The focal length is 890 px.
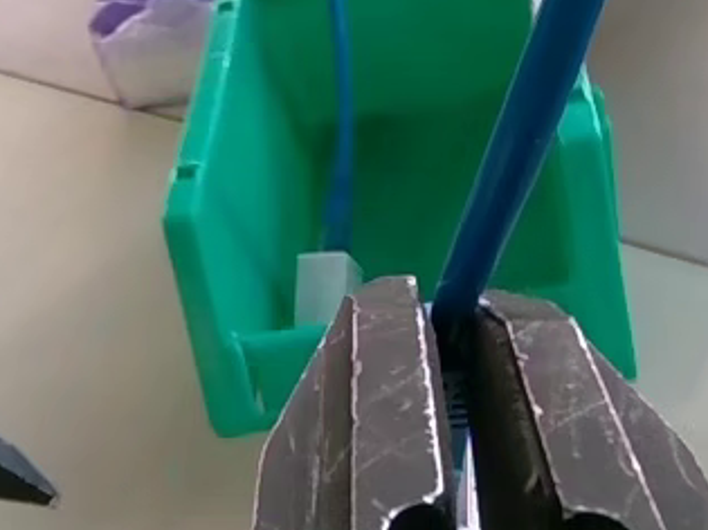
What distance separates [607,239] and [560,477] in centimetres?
18.1

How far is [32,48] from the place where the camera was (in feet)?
1.777

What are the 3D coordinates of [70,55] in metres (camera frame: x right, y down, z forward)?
(-0.164, -0.121, 0.519)

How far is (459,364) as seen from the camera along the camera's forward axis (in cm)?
9.0

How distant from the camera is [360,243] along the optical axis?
0.330 metres

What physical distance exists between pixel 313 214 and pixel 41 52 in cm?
27.4

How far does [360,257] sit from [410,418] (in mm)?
258

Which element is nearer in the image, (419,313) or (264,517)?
(264,517)

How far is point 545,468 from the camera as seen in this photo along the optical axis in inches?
2.51

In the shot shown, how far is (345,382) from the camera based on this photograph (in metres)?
0.074

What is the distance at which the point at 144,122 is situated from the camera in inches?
17.43

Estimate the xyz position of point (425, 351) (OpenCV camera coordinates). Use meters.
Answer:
(0.006, 0.008, 0.077)

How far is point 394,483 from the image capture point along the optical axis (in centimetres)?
6.2

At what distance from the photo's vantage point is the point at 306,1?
0.337 meters

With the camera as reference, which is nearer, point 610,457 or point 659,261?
point 610,457

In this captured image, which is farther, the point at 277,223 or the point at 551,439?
the point at 277,223

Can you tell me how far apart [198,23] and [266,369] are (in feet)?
0.661
